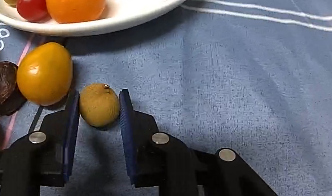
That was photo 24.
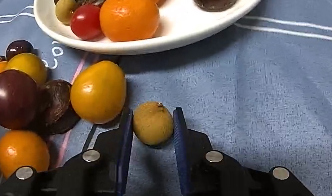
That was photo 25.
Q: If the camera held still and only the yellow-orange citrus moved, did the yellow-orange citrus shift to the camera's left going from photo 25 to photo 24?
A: Yes.
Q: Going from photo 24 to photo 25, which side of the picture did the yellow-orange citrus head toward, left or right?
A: Right.
